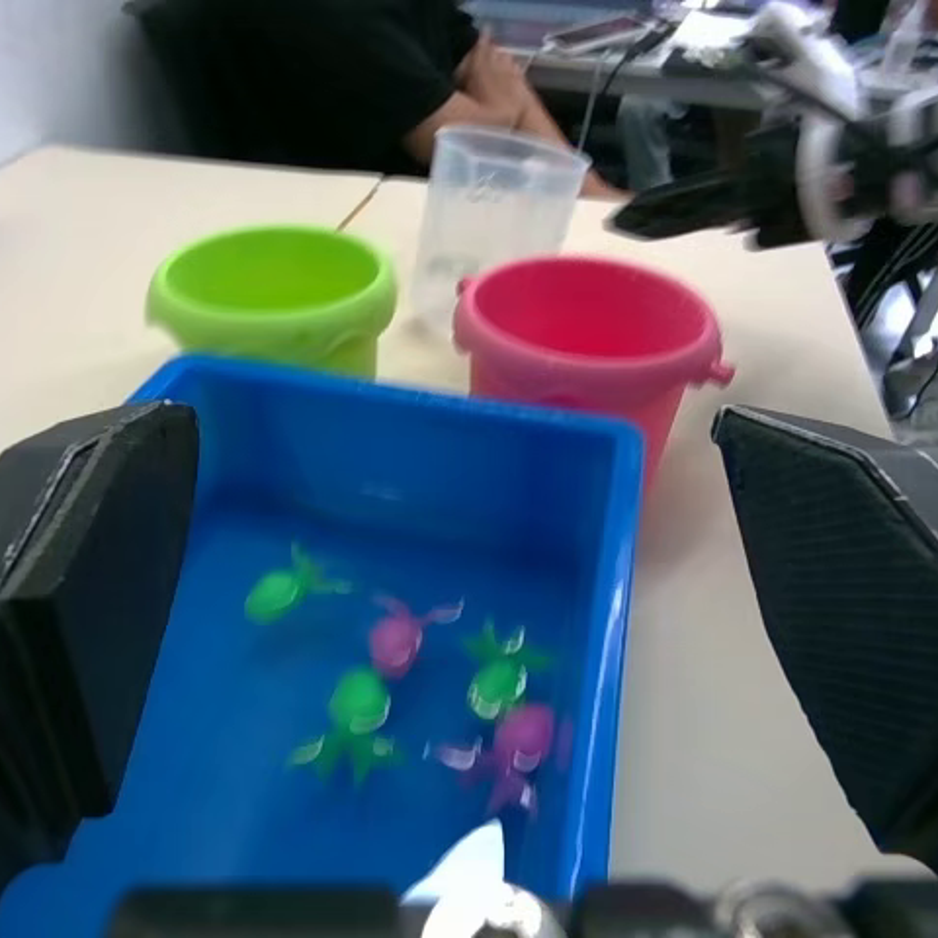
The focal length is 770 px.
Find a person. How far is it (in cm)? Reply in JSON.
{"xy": [358, 77], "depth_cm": 87.7}
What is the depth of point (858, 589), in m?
0.070
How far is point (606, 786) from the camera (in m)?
0.178
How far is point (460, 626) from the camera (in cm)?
28.0
